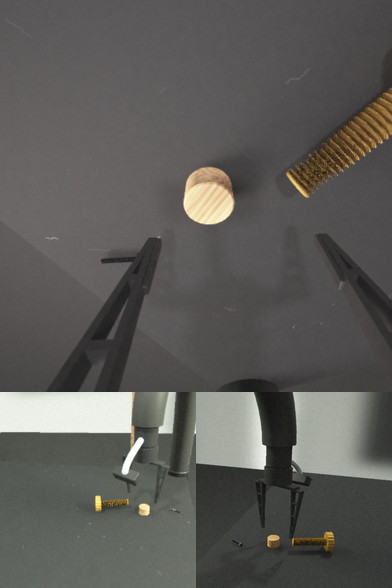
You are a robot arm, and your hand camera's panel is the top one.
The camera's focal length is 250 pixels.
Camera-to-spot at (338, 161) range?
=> It's 12.5 cm away.
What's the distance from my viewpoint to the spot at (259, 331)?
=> The depth is 25.9 cm.
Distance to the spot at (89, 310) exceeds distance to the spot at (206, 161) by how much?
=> Roughly 150.3 cm.
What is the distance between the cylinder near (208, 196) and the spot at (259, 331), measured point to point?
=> It's about 19.2 cm.
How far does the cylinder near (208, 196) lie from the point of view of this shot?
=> It's about 14.8 cm away.
